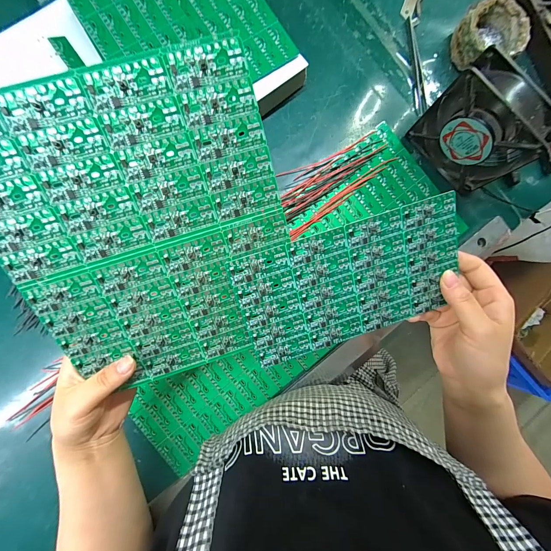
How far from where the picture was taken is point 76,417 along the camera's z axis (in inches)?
8.08

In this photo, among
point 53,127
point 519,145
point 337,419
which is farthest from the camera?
point 519,145

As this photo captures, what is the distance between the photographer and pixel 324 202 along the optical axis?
378 millimetres

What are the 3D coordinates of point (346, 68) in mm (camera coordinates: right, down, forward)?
(99, -290, 401)

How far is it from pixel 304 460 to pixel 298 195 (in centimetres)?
29.9

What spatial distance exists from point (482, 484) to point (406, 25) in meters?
0.56

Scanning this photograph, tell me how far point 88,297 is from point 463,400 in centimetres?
33.4

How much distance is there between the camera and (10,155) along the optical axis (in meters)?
0.17

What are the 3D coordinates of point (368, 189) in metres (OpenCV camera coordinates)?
(0.126, -0.118, 0.384)

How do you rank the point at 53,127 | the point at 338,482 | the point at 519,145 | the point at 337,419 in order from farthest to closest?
the point at 519,145 → the point at 337,419 → the point at 338,482 → the point at 53,127

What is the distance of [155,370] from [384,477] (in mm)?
201

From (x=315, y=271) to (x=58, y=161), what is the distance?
18.4 centimetres

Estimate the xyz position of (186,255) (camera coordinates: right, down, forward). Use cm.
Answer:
(-6.6, -1.4, 20.4)

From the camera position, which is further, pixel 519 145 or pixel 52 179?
pixel 519 145

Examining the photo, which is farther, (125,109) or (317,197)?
(317,197)

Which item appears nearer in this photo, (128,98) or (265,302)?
(128,98)

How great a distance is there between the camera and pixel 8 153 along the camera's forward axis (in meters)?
0.16

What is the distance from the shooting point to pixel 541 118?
0.965 feet

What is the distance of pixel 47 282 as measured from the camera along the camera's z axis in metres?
0.19

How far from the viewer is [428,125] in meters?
0.39

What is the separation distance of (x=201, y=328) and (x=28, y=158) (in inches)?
6.04

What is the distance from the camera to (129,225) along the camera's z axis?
0.19 meters

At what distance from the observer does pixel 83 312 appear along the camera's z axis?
202mm
